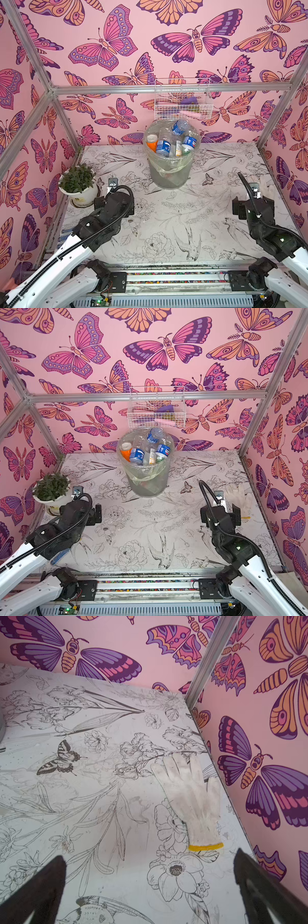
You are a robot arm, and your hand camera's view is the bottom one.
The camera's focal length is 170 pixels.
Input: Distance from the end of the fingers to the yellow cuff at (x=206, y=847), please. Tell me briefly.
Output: Distance from the fingertips to the yellow cuff at (x=206, y=847): 0.253m.
